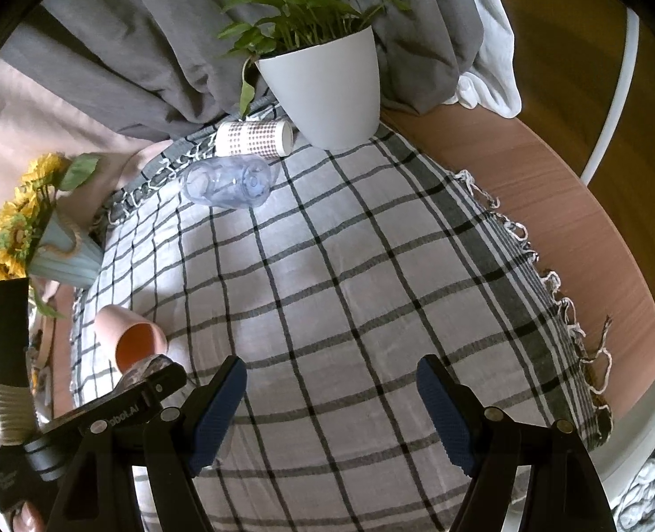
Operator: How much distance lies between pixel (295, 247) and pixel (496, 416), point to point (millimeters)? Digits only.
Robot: 228
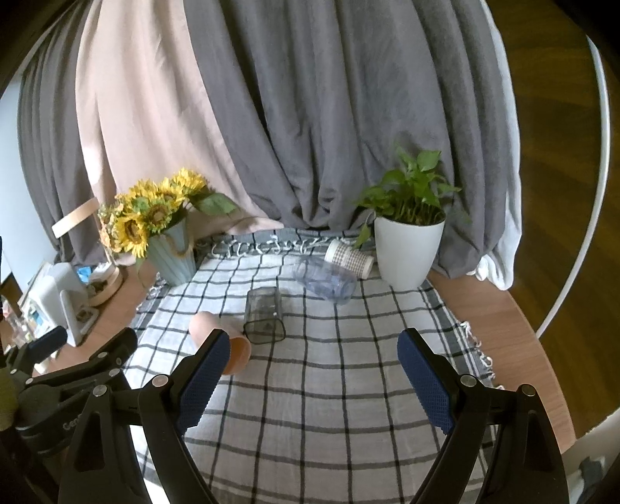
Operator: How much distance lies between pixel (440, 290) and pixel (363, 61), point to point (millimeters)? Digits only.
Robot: 514
